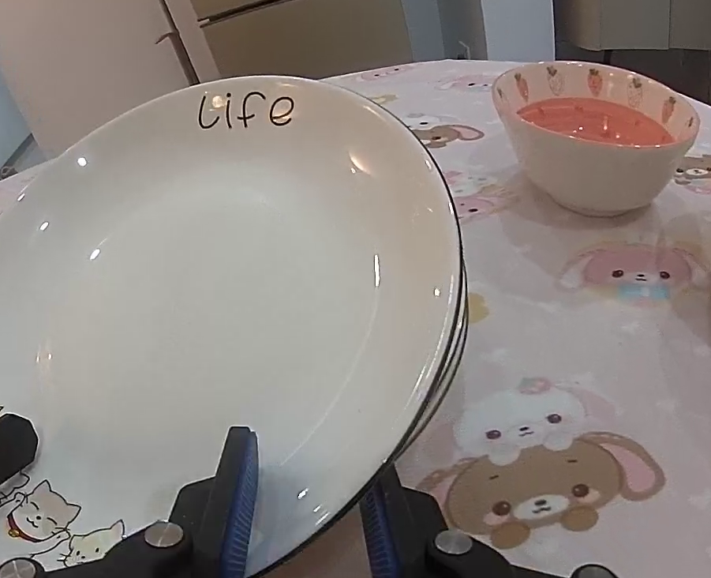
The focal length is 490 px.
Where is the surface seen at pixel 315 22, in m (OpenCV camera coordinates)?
(-0.087, -0.697, 1.128)

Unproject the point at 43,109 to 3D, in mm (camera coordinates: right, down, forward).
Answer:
(-1224, -755, 1563)

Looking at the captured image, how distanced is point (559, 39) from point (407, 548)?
1.76 meters

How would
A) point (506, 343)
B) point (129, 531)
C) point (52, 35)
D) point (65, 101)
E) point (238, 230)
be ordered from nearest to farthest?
point (129, 531) < point (238, 230) < point (506, 343) < point (52, 35) < point (65, 101)

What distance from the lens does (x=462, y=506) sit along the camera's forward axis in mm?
154

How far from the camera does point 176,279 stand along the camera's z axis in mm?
173

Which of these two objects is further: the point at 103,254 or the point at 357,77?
the point at 357,77

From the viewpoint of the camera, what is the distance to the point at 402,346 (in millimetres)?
124

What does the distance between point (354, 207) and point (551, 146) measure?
0.383 ft

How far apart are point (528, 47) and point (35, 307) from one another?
151.9cm

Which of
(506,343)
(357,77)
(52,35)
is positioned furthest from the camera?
(52,35)

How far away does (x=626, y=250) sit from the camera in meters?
0.23

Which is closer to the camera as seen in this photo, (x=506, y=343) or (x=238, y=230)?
(x=238, y=230)

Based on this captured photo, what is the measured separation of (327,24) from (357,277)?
1204 mm

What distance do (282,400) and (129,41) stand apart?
1808 millimetres

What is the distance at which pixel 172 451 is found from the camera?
0.14 meters

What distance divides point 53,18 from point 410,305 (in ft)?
6.30

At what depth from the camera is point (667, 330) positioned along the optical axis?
0.19 meters

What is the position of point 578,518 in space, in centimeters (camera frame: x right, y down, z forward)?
(8.0, 7.7, 14.2)

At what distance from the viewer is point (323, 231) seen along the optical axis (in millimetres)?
165

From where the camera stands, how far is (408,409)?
4.14 inches

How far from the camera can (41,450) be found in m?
0.14
